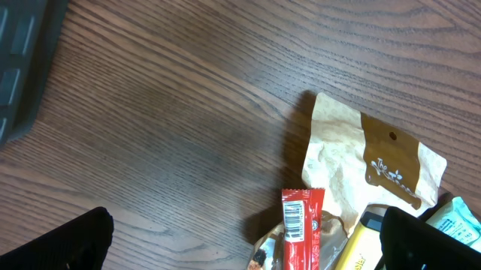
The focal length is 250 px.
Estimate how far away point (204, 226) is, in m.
0.241
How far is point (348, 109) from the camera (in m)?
0.199
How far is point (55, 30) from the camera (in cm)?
18.7
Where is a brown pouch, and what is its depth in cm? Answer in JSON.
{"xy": [373, 167], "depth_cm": 18.5}
